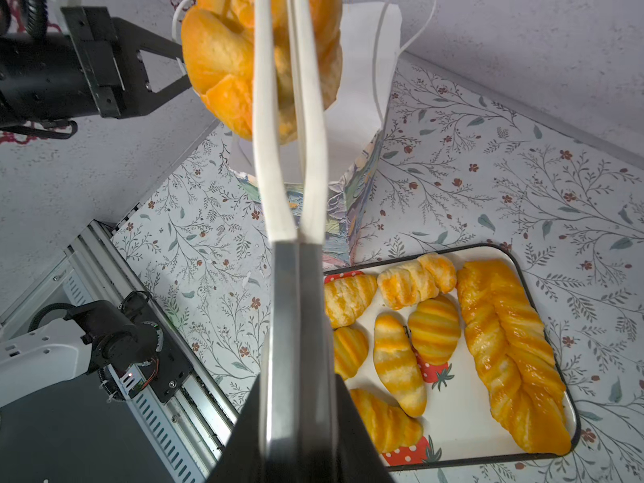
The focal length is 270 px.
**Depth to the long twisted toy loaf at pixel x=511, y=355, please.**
It's roughly 15.5in from the lens.

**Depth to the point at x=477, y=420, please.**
It's roughly 15.6in from the lens.

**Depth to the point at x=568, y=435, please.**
It's roughly 13.9in from the lens.

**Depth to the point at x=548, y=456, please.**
It's roughly 14.4in from the lens.

